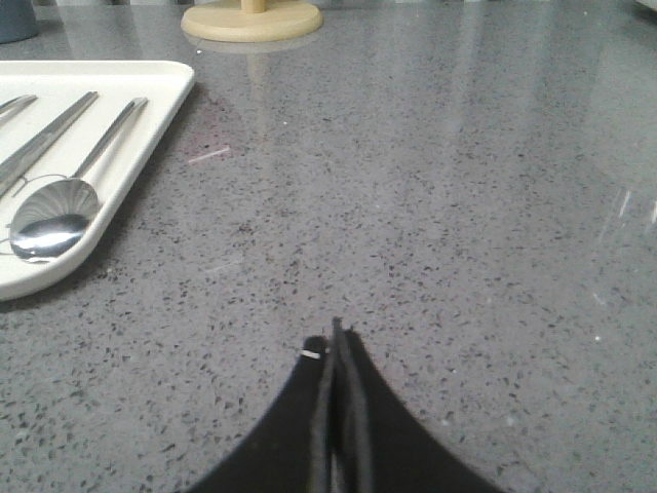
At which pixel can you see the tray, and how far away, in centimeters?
x=134, y=123, 33.3 centimetres

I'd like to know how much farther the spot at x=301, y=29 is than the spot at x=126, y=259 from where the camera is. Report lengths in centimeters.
Around 29.2 centimetres deeper.

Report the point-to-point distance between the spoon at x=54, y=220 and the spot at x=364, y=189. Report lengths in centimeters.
It's about 14.8 centimetres.

